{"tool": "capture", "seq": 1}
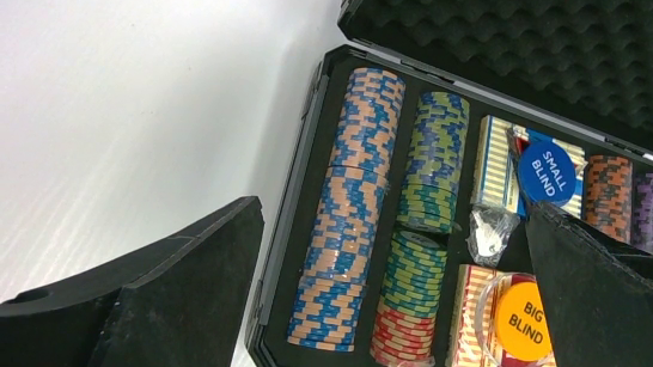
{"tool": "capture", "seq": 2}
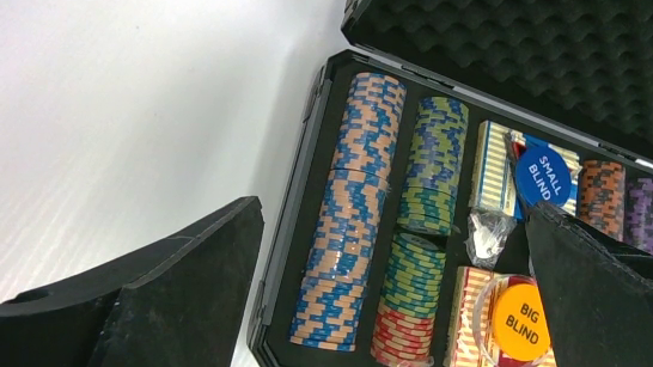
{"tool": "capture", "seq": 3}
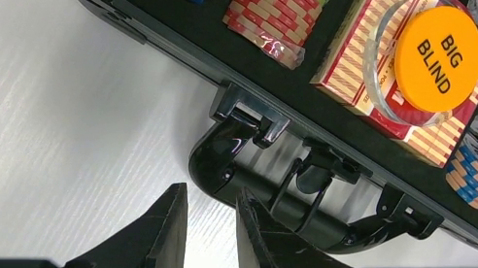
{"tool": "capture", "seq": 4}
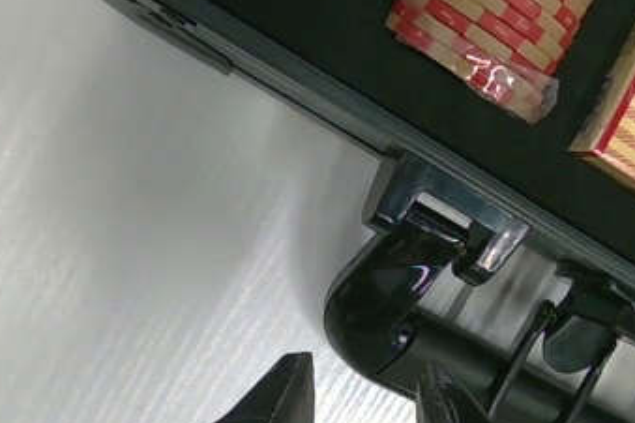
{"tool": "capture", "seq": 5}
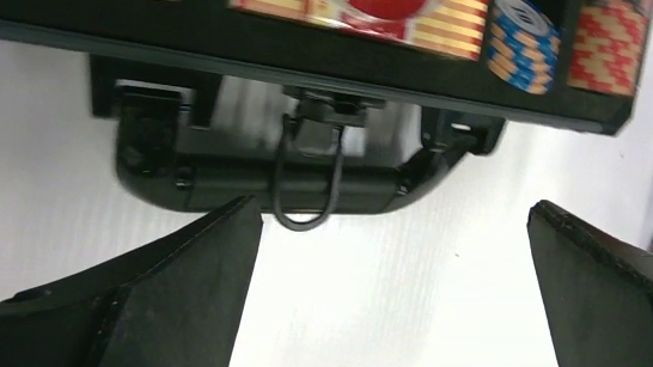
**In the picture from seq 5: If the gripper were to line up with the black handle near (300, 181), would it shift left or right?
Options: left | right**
left

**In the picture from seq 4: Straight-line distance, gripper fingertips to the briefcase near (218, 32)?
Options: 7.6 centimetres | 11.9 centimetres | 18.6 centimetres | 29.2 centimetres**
7.6 centimetres

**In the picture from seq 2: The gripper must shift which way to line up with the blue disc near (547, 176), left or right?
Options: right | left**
right

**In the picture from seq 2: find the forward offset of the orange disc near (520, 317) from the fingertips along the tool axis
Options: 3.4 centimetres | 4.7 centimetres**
3.4 centimetres

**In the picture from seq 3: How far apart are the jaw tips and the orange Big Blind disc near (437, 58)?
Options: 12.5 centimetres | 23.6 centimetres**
12.5 centimetres

